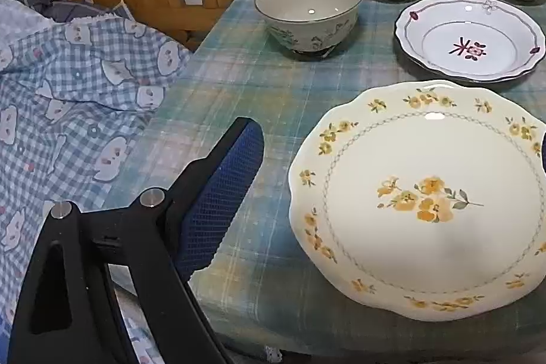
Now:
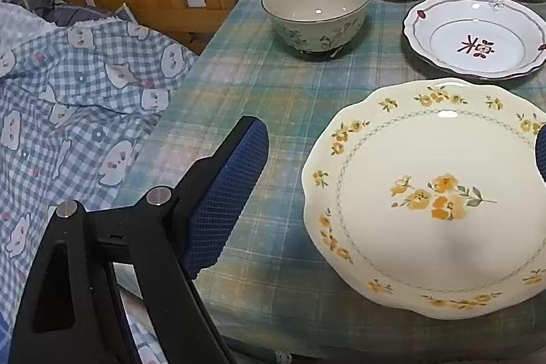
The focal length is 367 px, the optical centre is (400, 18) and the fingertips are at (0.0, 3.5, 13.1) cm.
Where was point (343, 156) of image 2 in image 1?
[330, 156]
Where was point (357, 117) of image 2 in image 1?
[346, 118]
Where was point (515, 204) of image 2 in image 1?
[502, 207]
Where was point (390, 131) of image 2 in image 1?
[379, 132]
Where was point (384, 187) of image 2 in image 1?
[371, 188]
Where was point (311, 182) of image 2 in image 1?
[297, 181]
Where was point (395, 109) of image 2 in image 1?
[384, 111]
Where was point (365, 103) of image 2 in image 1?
[354, 103]
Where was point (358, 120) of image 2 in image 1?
[346, 120]
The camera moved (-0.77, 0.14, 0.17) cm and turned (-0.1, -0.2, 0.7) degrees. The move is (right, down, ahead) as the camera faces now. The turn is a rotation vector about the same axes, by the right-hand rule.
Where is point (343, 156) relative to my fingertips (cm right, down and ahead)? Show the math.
Match in image 1: (330, 156)
Lens distortion: small
Without the rotation = (330, 156) rotated by (0.1, 0.2, -0.7) degrees = (333, 156)
Disparity in x = 333 - 343 = -10 px
Pixels from centre = 333 - 400 = -67 px
Depth = (focal length * move right - pixels from centre * move ahead) / disparity = (367 * (-0.77) - (-67) * 0.17) / (-10) = (-282.59 - (-11.39)) / (-10) = -271.2 / (-10) = 27.1 cm
Right of the camera ~ -4.5 cm
Down from the camera ~ 10.9 cm
From the fingertips = (right, down, depth) - fingertips = (-4.5, 10.9, 27.1) - (0.0, 3.5, 13.1) = (-4.5, 7.4, 14.0) cm
Would closing now pinch that exact spot? no
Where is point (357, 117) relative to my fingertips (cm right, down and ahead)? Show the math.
Match in image 1: (346, 118)
Lens distortion: small
Without the rotation = (346, 118) rotated by (0.1, 0.2, -0.7) degrees = (349, 118)
Disparity in x = 349 - 357 = -8 px, too small to triangulate
Depth ~ 30.0 cm
Right of the camera ~ -3.6 cm
Down from the camera ~ 8.4 cm
From the fingertips = (right, down, depth) - fingertips = (-3.6, 8.4, 30.0) - (0.0, 3.5, 13.1) = (-3.6, 4.9, 16.9) cm
Would closing now pinch that exact spot? no
